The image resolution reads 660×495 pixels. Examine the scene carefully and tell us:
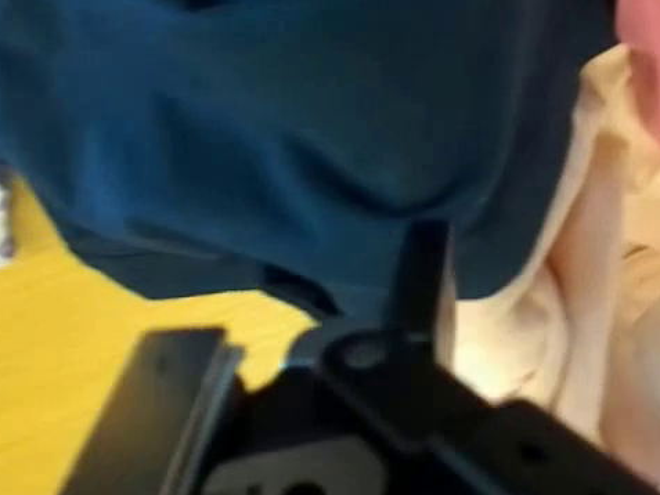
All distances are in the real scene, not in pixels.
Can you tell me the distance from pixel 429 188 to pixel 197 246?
6.6 centimetres

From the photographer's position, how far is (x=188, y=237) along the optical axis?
27.1cm

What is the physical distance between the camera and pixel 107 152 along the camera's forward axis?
28.2 centimetres

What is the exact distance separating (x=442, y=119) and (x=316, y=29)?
3.6 cm

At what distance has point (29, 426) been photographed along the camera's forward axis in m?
0.52

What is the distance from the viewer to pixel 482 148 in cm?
24.5

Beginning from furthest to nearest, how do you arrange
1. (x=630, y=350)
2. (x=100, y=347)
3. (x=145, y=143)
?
1. (x=100, y=347)
2. (x=630, y=350)
3. (x=145, y=143)

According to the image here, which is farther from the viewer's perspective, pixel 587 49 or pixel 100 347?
pixel 100 347

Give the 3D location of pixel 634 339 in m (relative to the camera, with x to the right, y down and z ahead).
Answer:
(0.135, 0.042, 0.444)

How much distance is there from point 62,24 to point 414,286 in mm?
181

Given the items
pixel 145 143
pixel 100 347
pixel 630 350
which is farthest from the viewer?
pixel 100 347

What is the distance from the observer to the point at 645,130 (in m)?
0.36

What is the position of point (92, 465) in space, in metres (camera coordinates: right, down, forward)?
(-0.021, 0.020, 0.102)

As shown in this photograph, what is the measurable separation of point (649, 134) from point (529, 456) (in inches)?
11.54

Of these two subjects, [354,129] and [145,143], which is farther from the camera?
[145,143]

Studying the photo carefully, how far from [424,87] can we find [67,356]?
307 mm

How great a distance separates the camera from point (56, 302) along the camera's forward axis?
0.48m

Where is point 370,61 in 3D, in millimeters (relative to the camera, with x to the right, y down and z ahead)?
(9, -43, 237)

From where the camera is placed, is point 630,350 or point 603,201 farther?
point 630,350

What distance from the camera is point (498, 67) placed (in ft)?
0.81

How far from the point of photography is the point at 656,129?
1.171 ft

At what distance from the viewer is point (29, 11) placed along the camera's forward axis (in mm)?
290
